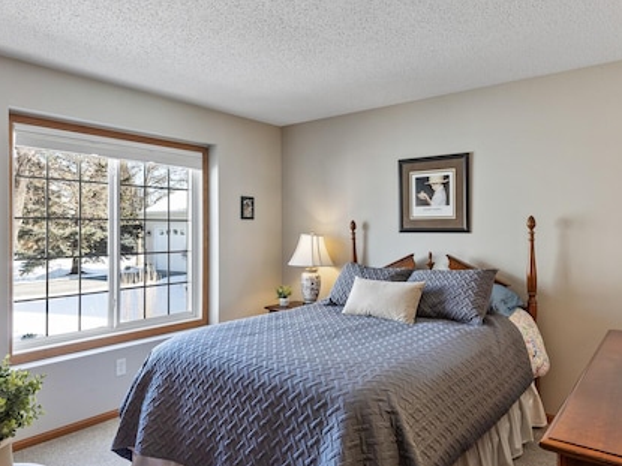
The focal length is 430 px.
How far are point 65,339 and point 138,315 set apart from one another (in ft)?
1.89

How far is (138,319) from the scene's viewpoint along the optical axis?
12.3ft

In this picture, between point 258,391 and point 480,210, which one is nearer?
point 258,391

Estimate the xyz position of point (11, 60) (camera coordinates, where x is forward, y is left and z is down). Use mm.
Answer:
(2915, 1945, -1124)

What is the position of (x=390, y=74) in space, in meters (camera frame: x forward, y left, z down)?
(3.14, -0.59, -1.16)

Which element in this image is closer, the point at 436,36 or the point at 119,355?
the point at 436,36

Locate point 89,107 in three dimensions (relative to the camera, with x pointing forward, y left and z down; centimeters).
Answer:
(328, 163, -93)

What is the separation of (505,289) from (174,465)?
7.94 feet

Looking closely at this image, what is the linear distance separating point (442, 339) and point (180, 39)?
2303 millimetres

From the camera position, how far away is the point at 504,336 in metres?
2.64

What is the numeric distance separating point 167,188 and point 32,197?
106 centimetres

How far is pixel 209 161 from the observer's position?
4.22 meters

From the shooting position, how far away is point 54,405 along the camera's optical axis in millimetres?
3077

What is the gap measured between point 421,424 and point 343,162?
2.93 metres

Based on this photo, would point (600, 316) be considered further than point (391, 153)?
No

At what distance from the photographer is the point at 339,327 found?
2.66 meters

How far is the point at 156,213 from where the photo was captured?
12.7ft

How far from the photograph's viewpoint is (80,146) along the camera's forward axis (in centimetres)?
337

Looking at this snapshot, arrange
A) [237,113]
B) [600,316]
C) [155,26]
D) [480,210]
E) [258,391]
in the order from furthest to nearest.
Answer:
[237,113] → [480,210] → [600,316] → [155,26] → [258,391]

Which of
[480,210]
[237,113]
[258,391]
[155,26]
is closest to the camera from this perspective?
[258,391]

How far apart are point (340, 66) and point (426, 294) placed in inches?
66.7

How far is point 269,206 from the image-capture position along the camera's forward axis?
4.67 m

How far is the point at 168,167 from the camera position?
3962mm
